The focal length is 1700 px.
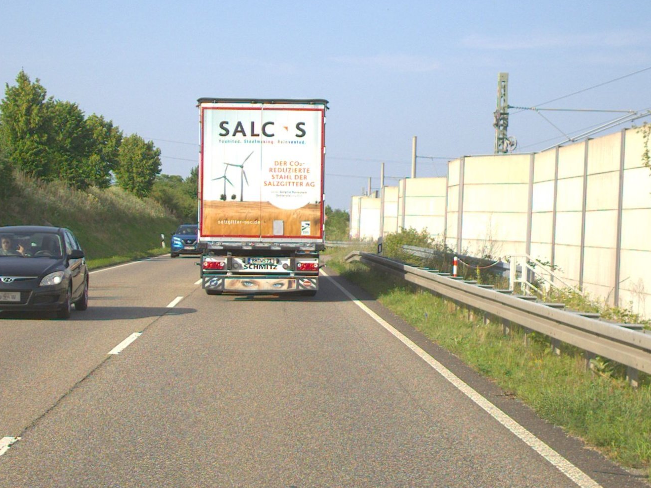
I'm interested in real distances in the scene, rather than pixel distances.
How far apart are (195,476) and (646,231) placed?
108ft

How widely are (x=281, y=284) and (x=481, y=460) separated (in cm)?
2225

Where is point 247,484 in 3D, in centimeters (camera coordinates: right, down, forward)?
(-45, 139, 989)

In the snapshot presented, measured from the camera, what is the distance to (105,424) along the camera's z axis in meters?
12.6

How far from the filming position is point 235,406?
1401 centimetres

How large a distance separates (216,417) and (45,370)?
417 centimetres

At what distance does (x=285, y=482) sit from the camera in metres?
9.99

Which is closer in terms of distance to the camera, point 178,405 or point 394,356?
point 178,405

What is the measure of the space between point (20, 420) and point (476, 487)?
424cm

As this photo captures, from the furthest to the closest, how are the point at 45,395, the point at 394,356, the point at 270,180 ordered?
the point at 270,180, the point at 394,356, the point at 45,395

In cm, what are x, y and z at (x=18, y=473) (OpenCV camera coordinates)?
(-183, 136, 1010)

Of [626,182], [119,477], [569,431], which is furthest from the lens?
[626,182]

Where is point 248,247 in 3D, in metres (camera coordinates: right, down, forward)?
(-1.50, 0.06, 33.16)

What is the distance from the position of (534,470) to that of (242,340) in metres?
11.5

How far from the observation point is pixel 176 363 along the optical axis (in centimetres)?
1824

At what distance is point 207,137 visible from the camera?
3288 cm

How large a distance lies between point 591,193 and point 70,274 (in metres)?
25.2

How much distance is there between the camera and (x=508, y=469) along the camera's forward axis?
35.3ft

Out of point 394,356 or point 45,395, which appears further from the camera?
point 394,356

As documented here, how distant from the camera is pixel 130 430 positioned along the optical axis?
12.4 m

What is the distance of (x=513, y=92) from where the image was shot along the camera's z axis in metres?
65.7

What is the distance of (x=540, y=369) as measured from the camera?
17.4m

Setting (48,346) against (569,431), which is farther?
(48,346)
